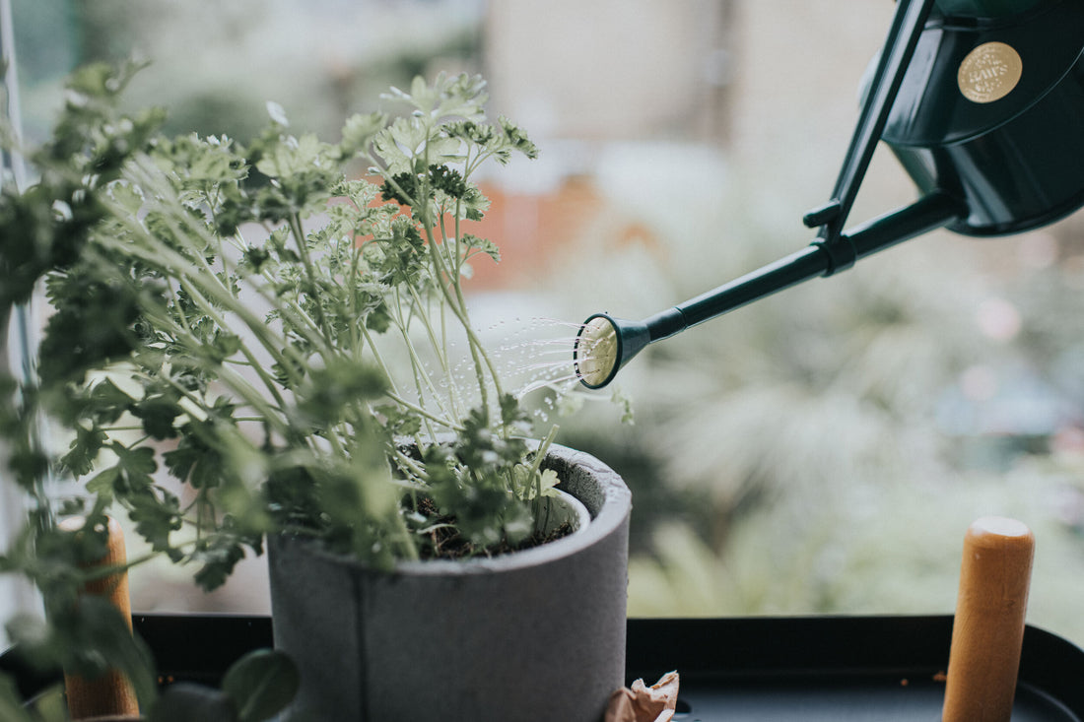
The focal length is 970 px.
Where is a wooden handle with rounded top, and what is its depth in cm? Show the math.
Pixel: (112, 681)
Edges: (101, 713), (110, 520)
Size in pixels = √((110 − 101)² + (713 − 520)²) = 193 px
Physical size ≈ 8.9 cm
Distance = focal length × physical size ÷ size in pixels = 970 × 8.9 ÷ 193 = 44.7 cm
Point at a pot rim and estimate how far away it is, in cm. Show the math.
Pixel: (529, 557)
Edges: (279, 541), (630, 495)
Size in pixels = √((630 − 279)² + (541 − 495)²) = 354 px
Physical size ≈ 14.3 cm
Distance = focal length × physical size ÷ size in pixels = 970 × 14.3 ÷ 354 = 39.2 cm
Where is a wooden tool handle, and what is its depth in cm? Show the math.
Pixel: (988, 621)
Edges: (974, 720), (1004, 518)
Size in pixels = √((1004 − 974)² + (720 − 518)²) = 204 px
Physical size ≈ 9.5 cm
Distance = focal length × physical size ÷ size in pixels = 970 × 9.5 ÷ 204 = 45.2 cm
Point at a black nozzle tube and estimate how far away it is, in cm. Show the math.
Pixel: (809, 263)
Edges: (648, 331), (958, 201)
Size in pixels = √((958 − 648)² + (331 − 201)²) = 336 px
Physical size ≈ 15.3 cm
Distance = focal length × physical size ÷ size in pixels = 970 × 15.3 ÷ 336 = 44.2 cm
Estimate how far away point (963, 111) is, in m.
0.436
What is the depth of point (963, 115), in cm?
43.6
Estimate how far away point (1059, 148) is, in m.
0.447
